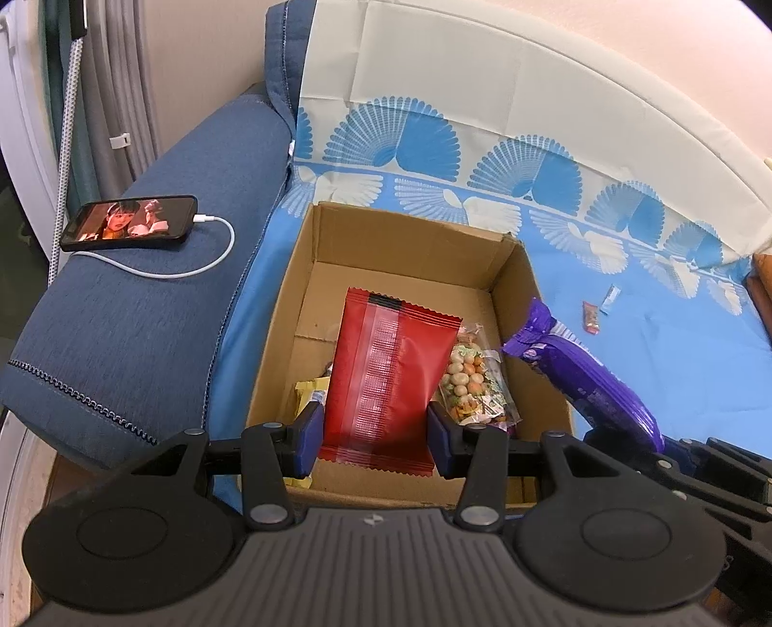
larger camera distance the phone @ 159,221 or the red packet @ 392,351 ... phone
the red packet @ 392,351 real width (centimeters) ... 4
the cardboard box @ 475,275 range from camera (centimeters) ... 50
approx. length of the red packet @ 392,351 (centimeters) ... 7
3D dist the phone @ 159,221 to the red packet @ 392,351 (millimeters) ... 304
